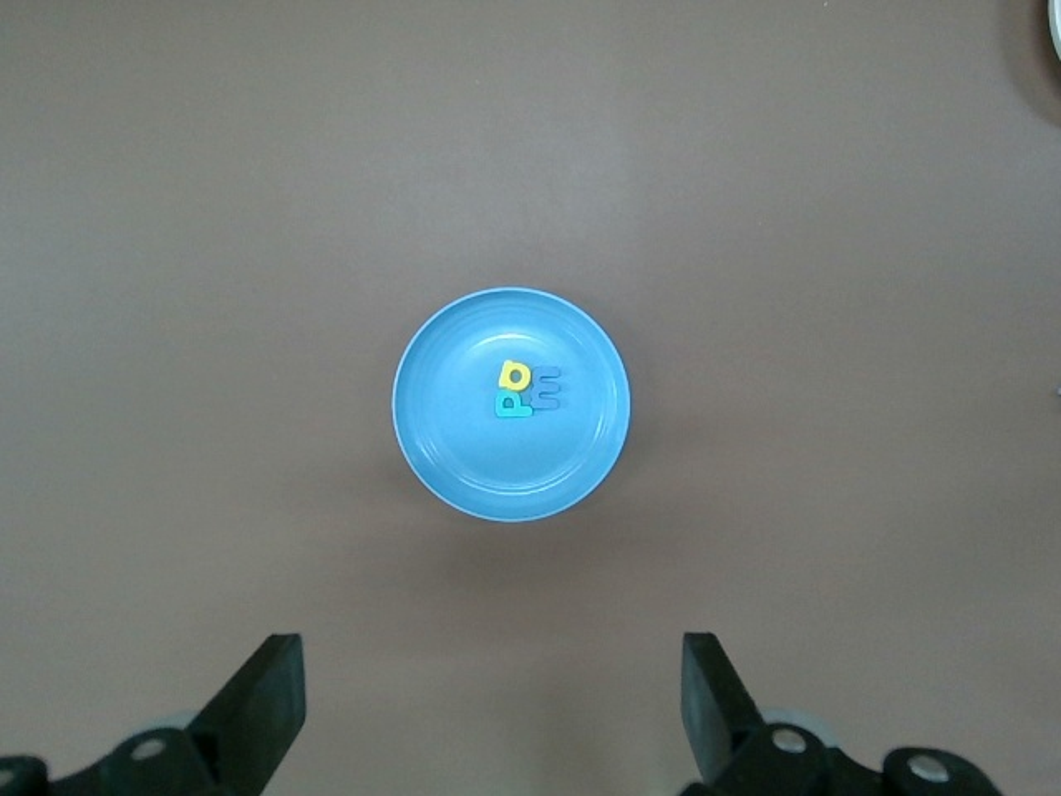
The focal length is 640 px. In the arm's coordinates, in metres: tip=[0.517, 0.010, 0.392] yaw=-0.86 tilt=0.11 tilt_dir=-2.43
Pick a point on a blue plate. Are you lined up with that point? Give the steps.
Blue plate: at (509, 407)
Where the gripper would land: (523, 390)
Offset right in the image: about -0.012 m
Offset up in the image: about -0.014 m
Image right, in the arm's axes = (cos(yaw), sin(yaw)) = (cos(-0.86), sin(-0.86)) = (0.652, -0.758)
Image up, in the arm's axes = (-sin(yaw), cos(yaw)) = (0.758, 0.652)
Move = offset right * image right + offset up * image up = -0.012 * (0.652, -0.758) + (-0.014) * (0.758, 0.652) = (-0.018, 0.000) m
New position = tip + move = (0.517, 0.010) + (-0.018, 0.000) = (0.499, 0.010) m
Distance to move = sqrt((-0.018)^2 + 0.000^2) = 0.018 m
Lined up (within 0.02 m)? 0.018 < 0.02, so yes
